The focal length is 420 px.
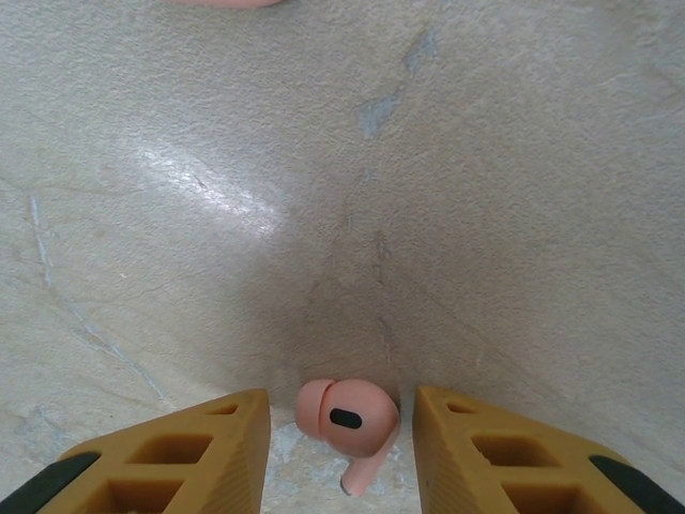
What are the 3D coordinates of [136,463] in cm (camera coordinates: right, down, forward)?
(-3.1, 3.1, 6.3)

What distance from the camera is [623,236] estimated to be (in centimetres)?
7.2

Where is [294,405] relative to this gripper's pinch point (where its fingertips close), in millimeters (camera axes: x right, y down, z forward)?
(-13, 0, 5)

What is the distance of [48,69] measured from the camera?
0.079 m

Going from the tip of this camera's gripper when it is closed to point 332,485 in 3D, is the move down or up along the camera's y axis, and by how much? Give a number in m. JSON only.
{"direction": "down", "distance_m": 0.023}

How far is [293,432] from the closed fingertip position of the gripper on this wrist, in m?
0.018

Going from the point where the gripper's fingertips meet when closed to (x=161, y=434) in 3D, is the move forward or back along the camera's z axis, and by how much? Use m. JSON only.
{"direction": "back", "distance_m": 0.022}

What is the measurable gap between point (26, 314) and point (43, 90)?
57 millimetres

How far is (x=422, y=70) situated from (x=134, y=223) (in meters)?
0.065

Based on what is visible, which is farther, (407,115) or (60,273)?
(60,273)

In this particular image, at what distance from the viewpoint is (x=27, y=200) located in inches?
3.60

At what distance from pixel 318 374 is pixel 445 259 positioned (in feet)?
0.128

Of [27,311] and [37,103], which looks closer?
[37,103]

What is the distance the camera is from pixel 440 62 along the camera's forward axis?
67 mm

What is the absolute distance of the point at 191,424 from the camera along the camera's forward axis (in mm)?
73

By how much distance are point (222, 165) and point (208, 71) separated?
17 millimetres

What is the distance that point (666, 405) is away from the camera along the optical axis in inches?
3.23

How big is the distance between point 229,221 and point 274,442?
0.190 feet

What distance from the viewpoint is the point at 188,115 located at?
78 millimetres

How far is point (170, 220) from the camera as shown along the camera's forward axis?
3.41 inches

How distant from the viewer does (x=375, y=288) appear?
0.084m

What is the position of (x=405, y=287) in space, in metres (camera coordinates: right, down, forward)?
(0.012, 0.006, 0.083)

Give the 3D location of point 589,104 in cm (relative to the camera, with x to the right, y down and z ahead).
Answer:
(3.9, -2.4, 6.5)

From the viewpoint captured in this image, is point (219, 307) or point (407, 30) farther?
point (219, 307)
